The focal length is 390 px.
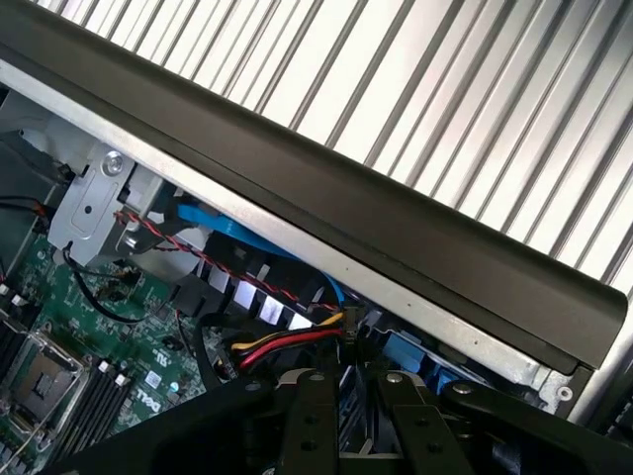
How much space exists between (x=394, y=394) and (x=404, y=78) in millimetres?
310

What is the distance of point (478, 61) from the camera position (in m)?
0.330

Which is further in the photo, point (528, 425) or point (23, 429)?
point (23, 429)

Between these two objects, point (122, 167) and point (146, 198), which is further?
point (122, 167)

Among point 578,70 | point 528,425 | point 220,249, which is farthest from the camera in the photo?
point 578,70

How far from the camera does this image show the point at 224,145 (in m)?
0.178

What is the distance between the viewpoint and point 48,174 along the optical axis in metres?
0.284

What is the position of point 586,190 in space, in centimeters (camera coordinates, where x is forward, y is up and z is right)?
(30.1, 4.0, 21.1)

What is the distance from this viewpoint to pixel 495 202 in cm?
31.6

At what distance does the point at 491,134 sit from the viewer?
1.054 feet

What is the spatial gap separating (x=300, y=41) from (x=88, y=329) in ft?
1.113

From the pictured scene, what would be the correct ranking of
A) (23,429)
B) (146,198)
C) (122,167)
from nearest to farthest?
(146,198), (122,167), (23,429)

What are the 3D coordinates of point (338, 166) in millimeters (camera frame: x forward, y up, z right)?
(167, 32, 10)

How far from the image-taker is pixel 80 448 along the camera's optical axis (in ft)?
1.152

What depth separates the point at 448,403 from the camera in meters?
0.097

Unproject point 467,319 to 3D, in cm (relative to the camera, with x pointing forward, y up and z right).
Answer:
(14.7, -2.9, 5.7)

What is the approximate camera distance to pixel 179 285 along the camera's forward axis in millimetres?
263

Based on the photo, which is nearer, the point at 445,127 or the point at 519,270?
the point at 519,270

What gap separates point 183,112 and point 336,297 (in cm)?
12.6

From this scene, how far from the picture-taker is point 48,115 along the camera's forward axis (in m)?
0.289

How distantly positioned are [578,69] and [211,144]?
1.003ft

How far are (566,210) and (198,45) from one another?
0.373 metres
